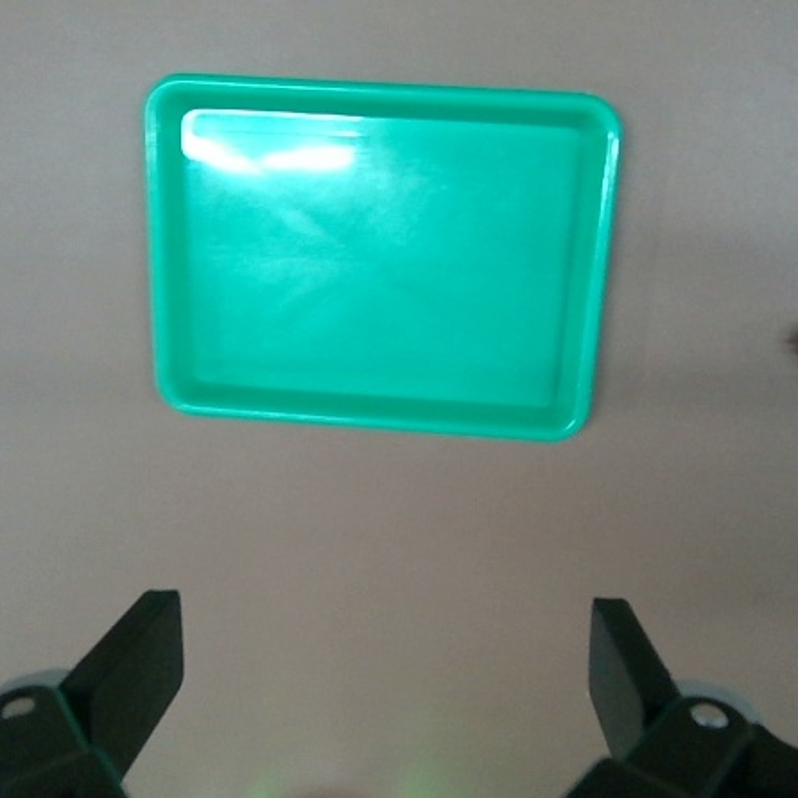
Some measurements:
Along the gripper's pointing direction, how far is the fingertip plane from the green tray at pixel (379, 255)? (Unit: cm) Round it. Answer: 38
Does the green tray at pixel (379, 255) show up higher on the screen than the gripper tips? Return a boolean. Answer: True
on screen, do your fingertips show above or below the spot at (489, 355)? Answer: Below
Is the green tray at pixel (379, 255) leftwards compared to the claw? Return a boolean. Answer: True
